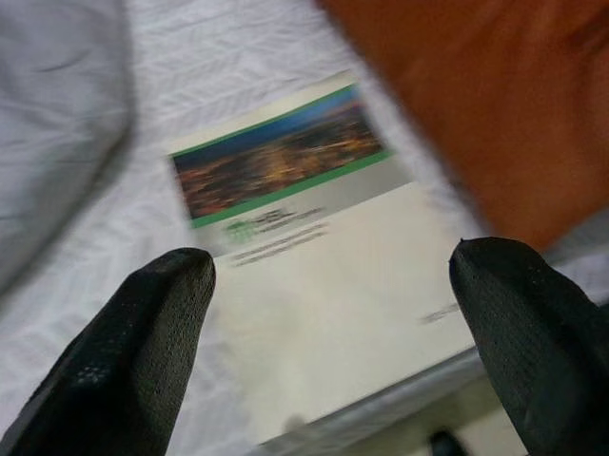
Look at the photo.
<question>Could you figure out which of the surface at (500, 256) and the surface at (260, 38) is farther away?</question>
<answer>surface at (260, 38)</answer>
<question>Is the distance from the camera to the surface at (498, 310) smaller than the distance from the camera to the surface at (505, 14)?</question>
<answer>Yep</answer>
<question>Please compute the straight-line distance between the surface at (505, 14) and the surface at (500, 256). (Unit: centimetres) Number only.</question>
<answer>27</answer>
<question>Which has the larger depth value, the surface at (173, 364) or the surface at (298, 266)?</question>
<answer>surface at (298, 266)</answer>
